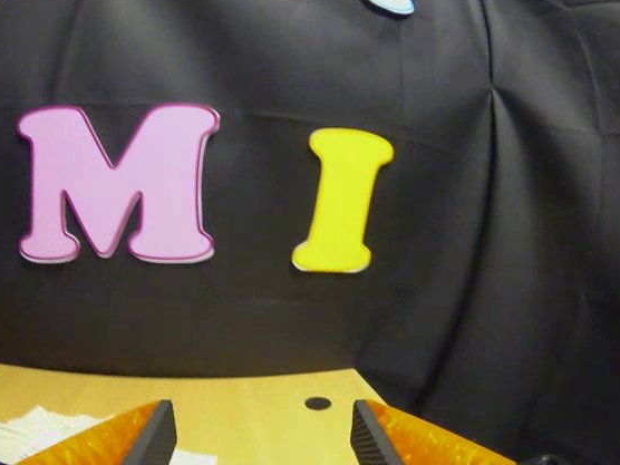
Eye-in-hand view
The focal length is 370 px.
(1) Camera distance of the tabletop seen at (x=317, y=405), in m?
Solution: about 0.650 m
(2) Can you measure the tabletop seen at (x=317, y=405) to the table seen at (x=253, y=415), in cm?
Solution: about 13.3 cm
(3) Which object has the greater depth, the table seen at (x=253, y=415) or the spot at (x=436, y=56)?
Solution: the spot at (x=436, y=56)
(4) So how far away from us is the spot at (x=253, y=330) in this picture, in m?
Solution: about 0.721 m
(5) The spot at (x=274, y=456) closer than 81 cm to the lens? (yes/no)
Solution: yes
